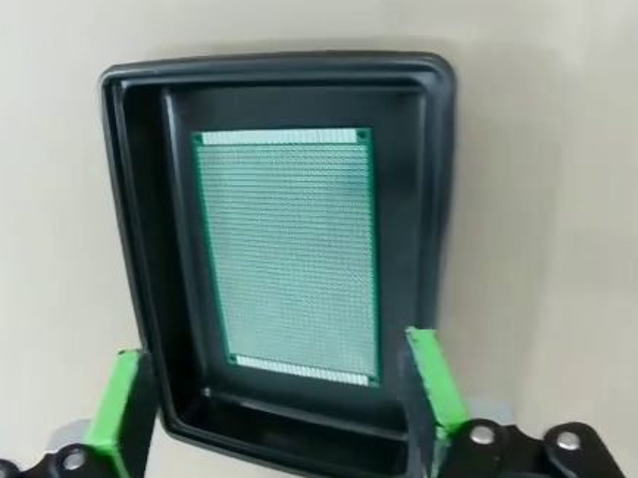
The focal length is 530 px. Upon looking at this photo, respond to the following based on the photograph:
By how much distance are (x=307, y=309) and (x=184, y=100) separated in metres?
0.11

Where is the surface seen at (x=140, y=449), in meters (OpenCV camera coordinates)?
(-0.039, 0.046, 0.105)

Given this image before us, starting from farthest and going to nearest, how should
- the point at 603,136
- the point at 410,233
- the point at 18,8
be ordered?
the point at 18,8, the point at 410,233, the point at 603,136

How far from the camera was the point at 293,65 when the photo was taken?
170 mm

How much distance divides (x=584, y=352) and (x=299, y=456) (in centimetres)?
14.0

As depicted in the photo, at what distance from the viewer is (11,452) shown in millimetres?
425

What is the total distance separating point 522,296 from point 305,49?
129 millimetres

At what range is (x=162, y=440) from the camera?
32.0 centimetres

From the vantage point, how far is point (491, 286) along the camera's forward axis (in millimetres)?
205

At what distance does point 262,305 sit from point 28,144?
0.16 metres

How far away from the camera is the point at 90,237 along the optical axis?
0.891ft

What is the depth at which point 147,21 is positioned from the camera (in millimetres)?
212

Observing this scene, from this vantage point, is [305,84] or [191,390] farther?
[191,390]

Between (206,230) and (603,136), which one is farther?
(206,230)

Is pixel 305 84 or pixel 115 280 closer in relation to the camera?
pixel 305 84

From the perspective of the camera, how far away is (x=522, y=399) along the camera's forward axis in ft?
0.72

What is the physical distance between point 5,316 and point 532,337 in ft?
1.11

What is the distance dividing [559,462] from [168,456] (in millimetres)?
292

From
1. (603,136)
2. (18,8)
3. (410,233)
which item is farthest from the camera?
(18,8)

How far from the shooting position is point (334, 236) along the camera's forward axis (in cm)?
21.8

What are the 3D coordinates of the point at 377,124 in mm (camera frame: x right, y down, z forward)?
(22, -42, 194)

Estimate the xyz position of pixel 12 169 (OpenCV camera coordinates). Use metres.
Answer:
(-0.181, -0.040, 0.277)

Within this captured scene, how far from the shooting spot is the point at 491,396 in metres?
0.22
